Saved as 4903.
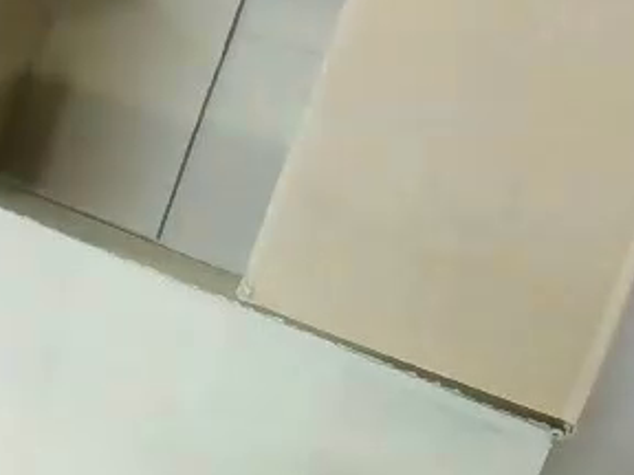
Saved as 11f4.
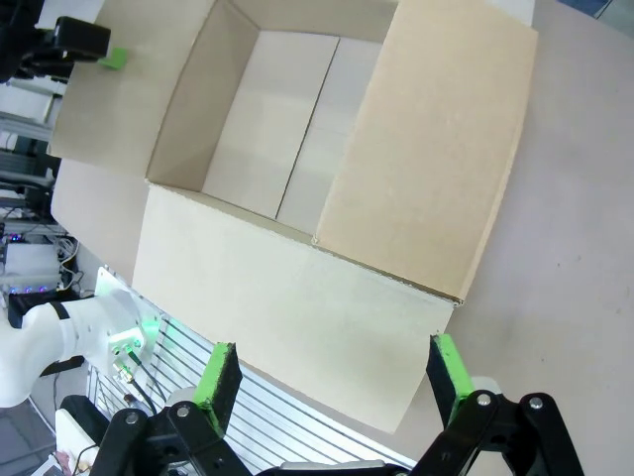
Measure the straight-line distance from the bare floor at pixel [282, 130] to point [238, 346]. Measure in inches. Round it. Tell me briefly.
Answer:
approx 10 inches
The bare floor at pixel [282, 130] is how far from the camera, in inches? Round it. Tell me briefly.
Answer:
That's 17 inches.
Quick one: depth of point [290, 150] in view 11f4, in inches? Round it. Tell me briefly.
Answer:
Roughly 16 inches.
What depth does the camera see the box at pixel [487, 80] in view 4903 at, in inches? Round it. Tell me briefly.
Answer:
It's 10 inches away.
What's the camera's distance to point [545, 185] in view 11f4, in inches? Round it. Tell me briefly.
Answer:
It's roughly 13 inches from the lens.
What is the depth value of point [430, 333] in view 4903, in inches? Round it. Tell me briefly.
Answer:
Estimated at 10 inches.
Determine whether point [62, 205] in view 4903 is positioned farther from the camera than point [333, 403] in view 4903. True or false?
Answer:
True
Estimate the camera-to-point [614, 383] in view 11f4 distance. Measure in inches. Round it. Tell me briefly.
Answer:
It's about 11 inches away.
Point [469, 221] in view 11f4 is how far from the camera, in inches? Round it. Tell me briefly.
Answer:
Close to 10 inches.
